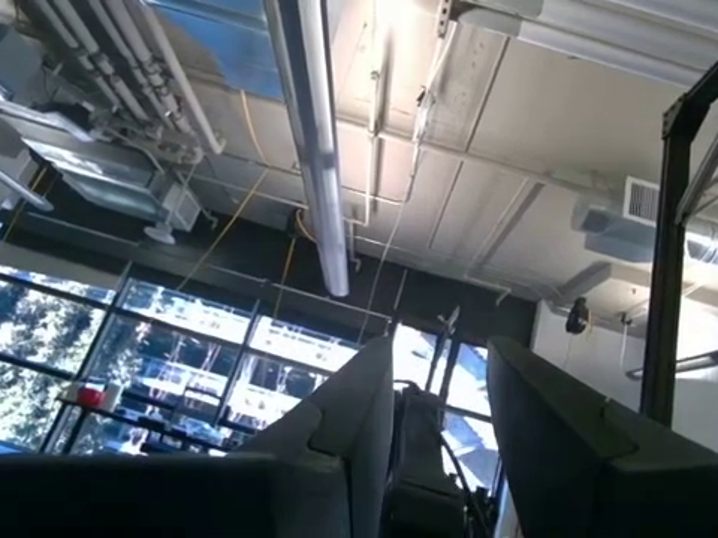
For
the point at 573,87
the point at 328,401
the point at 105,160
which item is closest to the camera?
the point at 328,401

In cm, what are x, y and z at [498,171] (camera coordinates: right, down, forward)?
(79.4, -55.4, 268.1)

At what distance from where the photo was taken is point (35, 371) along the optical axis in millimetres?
3767

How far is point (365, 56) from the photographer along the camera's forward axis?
89.65 inches

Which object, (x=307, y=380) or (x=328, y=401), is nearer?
(x=328, y=401)

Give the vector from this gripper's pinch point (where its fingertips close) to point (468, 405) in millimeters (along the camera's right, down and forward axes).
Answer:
(795, 990, 3392)

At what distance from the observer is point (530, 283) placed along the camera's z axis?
3.674 metres

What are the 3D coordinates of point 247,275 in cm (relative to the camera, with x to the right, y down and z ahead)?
(-88.7, 5.5, 401.0)

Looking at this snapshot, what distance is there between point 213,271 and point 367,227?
4.337ft

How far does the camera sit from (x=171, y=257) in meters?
4.055

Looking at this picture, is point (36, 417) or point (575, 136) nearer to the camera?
point (575, 136)

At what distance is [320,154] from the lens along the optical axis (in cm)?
227.2

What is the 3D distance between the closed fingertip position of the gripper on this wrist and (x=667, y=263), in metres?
0.726

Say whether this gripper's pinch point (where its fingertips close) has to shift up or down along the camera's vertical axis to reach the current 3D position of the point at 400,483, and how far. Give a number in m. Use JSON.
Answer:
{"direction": "down", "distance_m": 0.157}

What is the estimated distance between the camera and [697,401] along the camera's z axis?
11.123 feet

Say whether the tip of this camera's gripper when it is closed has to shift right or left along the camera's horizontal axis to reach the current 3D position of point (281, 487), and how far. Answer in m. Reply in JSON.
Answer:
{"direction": "left", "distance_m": 0.026}

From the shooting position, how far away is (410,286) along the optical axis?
12.970 ft

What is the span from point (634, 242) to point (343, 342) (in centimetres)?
219.4

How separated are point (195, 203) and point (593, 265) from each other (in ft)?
9.974

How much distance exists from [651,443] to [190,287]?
414.9 centimetres

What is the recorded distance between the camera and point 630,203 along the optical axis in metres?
2.358

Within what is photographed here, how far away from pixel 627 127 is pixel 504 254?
139.3cm

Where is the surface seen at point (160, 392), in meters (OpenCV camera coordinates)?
(-1.440, 0.905, 3.670)

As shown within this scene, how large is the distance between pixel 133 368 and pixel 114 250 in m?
1.001

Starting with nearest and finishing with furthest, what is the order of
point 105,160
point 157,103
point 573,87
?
point 573,87
point 157,103
point 105,160

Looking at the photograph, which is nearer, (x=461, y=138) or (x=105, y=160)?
(x=461, y=138)

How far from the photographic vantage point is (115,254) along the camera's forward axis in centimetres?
408.0
